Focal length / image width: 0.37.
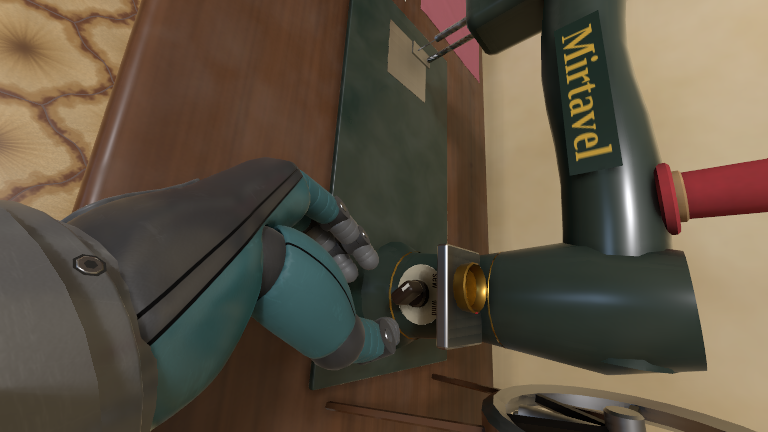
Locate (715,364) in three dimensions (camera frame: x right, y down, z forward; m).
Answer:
(0.354, 0.159, 0.320)

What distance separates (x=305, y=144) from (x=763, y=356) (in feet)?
1.61

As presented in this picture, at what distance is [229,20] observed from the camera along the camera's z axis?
8.10 inches

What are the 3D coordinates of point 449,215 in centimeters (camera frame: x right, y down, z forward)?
(8.6, -0.1, 39.2)

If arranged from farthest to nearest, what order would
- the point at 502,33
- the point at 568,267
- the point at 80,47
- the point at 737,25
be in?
the point at 80,47 → the point at 737,25 → the point at 502,33 → the point at 568,267

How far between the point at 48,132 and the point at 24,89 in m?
0.10

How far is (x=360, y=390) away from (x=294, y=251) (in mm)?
208

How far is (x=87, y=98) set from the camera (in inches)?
28.39

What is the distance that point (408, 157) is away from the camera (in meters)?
0.33

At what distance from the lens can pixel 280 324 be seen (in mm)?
89

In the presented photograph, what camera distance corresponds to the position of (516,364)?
44.9cm

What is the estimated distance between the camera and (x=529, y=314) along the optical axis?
0.577ft

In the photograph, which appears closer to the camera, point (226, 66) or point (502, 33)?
point (226, 66)

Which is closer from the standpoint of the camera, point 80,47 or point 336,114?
point 336,114

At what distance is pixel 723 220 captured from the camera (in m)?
0.34

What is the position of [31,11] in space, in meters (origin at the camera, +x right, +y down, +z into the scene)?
(-0.790, -0.458, 0.671)

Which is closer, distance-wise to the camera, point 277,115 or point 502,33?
point 277,115

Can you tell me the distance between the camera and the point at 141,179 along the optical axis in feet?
0.52

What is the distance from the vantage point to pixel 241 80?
0.677ft

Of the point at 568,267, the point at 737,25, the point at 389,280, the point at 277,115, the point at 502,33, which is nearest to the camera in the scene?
the point at 568,267

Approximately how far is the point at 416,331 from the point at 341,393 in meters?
0.07

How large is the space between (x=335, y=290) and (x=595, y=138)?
180 millimetres

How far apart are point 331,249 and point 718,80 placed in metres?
0.51
